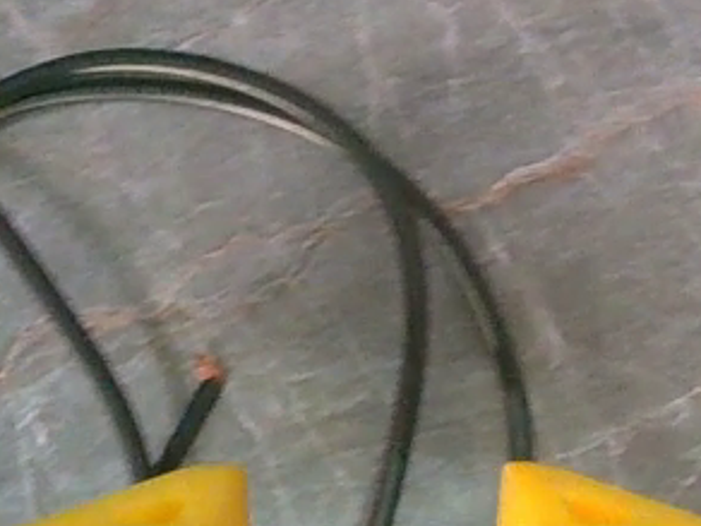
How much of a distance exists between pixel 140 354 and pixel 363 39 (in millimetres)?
56

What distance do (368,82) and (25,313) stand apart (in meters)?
0.061

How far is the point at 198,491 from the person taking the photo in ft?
0.280

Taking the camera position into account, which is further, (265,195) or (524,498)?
(265,195)

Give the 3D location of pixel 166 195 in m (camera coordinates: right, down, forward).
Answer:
(-0.026, -0.010, 0.136)

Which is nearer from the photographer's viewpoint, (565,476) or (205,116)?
(565,476)

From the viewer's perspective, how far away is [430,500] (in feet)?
0.453

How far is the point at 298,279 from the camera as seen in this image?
0.136 metres

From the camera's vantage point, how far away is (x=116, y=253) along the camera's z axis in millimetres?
138

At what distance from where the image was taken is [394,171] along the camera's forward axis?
0.131 meters

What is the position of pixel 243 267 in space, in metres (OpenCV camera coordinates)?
(-0.015, 0.000, 0.136)

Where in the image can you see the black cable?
[416, 308]

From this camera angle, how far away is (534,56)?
5.05 inches

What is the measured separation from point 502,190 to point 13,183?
0.071 meters

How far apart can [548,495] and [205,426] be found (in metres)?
0.068

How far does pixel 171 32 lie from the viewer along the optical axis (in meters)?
0.132

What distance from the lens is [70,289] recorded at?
0.139 meters

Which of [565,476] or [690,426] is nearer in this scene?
[565,476]
